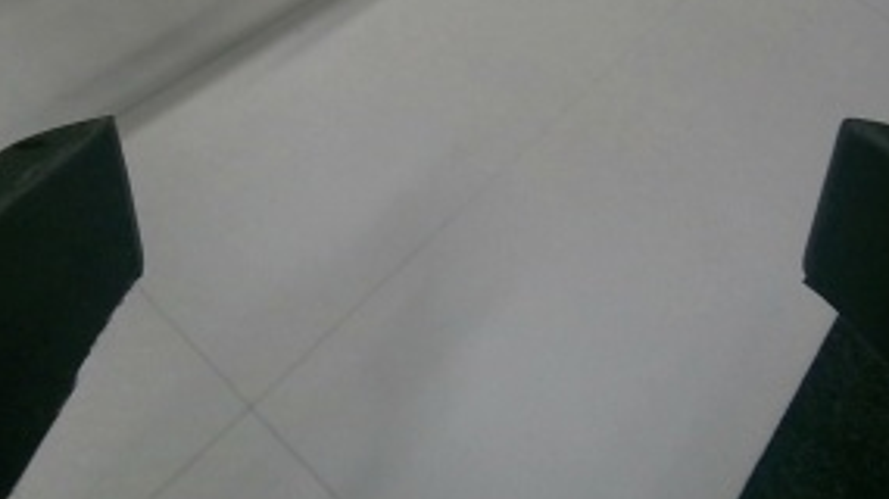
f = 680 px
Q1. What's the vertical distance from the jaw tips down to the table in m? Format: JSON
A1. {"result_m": 0.086}

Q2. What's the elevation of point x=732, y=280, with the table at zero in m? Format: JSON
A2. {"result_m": 0.000}

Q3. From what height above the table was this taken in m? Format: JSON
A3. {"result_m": 0.175}

